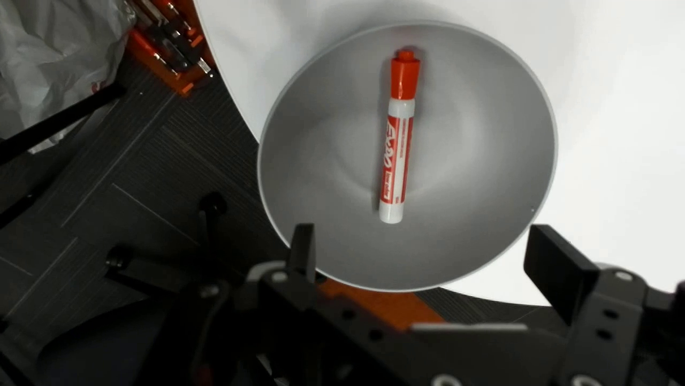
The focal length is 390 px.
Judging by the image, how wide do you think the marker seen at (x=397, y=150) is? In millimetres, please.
approximately 17 mm
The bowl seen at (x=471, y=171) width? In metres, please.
approximately 0.168 m
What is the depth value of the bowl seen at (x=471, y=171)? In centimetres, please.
approximately 28.6 cm
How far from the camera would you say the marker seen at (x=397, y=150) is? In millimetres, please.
approximately 266 mm
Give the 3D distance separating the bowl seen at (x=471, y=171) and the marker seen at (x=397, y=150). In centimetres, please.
approximately 6.1 cm
